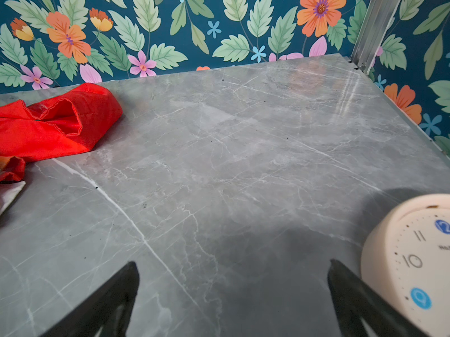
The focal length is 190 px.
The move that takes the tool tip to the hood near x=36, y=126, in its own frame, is 24.6 centimetres left, 2.1 centimetres up and 17.6 centimetres forward.
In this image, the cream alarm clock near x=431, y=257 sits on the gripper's right.
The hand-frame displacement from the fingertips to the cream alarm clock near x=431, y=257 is 14.1 centimetres right, 2.3 centimetres down and 2.8 centimetres forward.
